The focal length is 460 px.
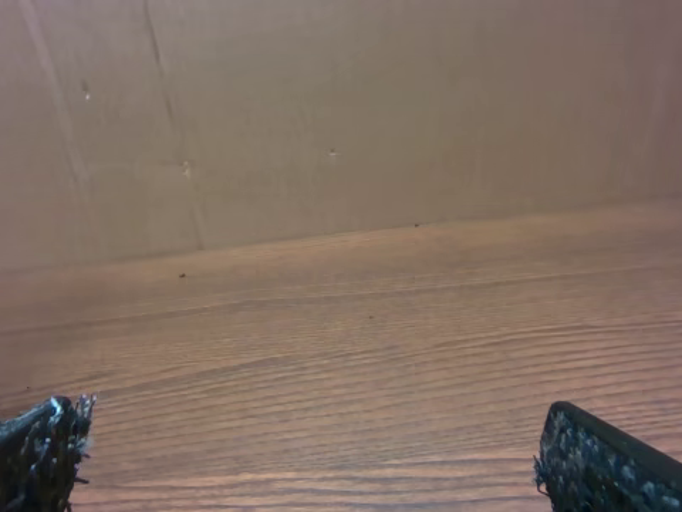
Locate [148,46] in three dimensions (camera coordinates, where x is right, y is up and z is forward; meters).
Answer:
(-0.230, 0.251, 0.537)

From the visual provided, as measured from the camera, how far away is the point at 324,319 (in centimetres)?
45.8

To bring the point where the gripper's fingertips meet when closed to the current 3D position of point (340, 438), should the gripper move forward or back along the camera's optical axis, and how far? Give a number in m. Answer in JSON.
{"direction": "forward", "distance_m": 0.228}

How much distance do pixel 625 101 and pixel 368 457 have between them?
1.809 feet

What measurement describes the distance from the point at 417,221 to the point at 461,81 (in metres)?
0.187

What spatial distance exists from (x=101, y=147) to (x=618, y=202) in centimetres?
69.2

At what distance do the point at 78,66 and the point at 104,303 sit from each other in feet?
0.951

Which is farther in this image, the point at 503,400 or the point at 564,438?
the point at 503,400

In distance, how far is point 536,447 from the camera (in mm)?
301

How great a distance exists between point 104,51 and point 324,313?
1.346 ft

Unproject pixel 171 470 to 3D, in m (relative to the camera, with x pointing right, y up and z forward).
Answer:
(-0.117, -0.147, 0.312)

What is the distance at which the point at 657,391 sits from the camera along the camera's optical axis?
0.333m

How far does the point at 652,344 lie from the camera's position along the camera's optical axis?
0.377 meters

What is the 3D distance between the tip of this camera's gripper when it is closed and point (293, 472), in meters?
0.234

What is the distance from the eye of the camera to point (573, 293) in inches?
17.77

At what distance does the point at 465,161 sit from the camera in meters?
0.616

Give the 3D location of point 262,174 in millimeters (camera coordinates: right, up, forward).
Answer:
(-105, 108, 609)

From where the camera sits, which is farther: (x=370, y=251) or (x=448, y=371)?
(x=370, y=251)

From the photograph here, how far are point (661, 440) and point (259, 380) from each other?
284 millimetres

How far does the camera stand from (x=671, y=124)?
1.987ft

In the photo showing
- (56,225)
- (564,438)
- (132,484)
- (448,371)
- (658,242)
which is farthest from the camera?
(56,225)

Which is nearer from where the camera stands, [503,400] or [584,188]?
[503,400]

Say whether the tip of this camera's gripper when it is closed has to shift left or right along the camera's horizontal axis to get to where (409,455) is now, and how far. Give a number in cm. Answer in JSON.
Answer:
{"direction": "right", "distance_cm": 5.0}

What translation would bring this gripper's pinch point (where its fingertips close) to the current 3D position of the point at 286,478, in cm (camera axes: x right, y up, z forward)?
(-3.1, -11.0, 20.3)

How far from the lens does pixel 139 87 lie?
0.556 metres

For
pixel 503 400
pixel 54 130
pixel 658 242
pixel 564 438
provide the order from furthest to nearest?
pixel 54 130 > pixel 658 242 > pixel 503 400 > pixel 564 438

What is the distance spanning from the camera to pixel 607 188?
0.639m
